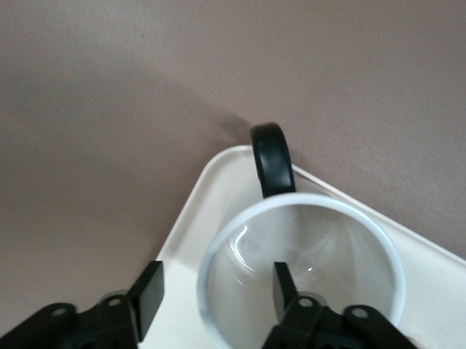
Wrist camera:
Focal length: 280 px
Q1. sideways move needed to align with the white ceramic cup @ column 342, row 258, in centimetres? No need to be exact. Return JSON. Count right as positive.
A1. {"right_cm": 8}

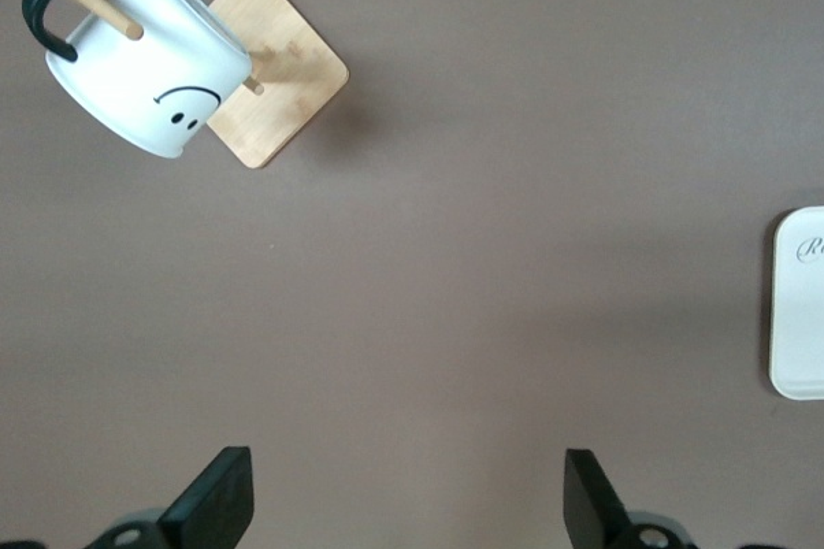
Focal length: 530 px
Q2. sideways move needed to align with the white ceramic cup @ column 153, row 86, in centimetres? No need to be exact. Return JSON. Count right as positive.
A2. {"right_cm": -16}

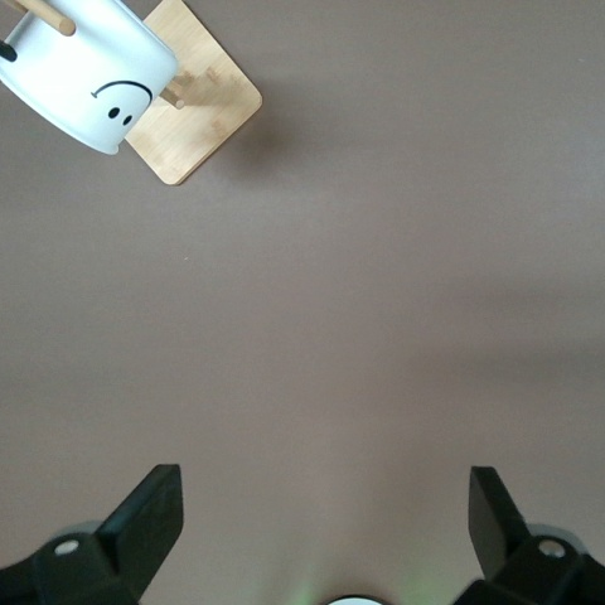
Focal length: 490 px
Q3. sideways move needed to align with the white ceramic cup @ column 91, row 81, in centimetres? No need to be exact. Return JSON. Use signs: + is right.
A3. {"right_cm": -16}

